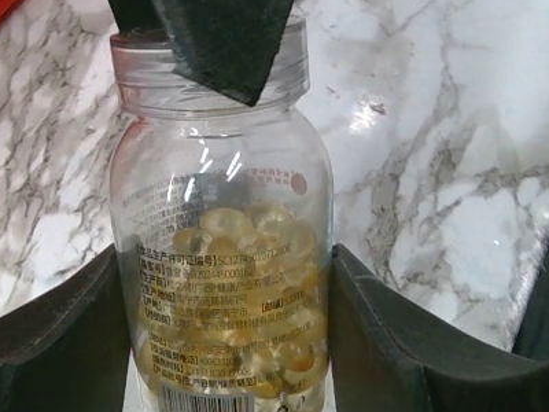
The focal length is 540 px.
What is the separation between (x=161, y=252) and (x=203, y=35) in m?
0.046

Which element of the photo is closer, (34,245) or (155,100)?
(155,100)

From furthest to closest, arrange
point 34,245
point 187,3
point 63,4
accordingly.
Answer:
point 63,4 > point 34,245 > point 187,3

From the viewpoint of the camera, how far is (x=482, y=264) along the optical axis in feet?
0.934

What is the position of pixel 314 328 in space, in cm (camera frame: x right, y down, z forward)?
(0.9, 2.7, 12.2)

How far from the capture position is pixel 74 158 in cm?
34.0

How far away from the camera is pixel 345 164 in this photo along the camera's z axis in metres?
0.311

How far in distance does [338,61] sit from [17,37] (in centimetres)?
23.1

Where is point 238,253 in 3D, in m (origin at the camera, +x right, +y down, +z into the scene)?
(-0.007, 0.009, 0.107)

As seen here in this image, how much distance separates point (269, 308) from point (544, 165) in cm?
23.7

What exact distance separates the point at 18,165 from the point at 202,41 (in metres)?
0.302

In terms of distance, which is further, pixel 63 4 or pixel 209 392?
pixel 63 4

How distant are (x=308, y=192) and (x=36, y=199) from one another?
273 millimetres

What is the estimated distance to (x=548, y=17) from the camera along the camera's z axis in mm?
317

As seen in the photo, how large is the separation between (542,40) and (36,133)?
0.320m

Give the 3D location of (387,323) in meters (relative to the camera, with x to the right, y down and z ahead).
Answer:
(0.019, 0.019, 0.091)

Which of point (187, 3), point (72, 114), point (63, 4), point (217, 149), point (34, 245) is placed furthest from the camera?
point (63, 4)

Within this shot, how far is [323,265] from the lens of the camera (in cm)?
12.3

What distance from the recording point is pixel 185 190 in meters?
0.106

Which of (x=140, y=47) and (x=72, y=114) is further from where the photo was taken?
(x=72, y=114)

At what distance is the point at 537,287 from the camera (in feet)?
0.916

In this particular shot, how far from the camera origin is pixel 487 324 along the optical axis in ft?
0.907

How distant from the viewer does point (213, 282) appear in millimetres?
108
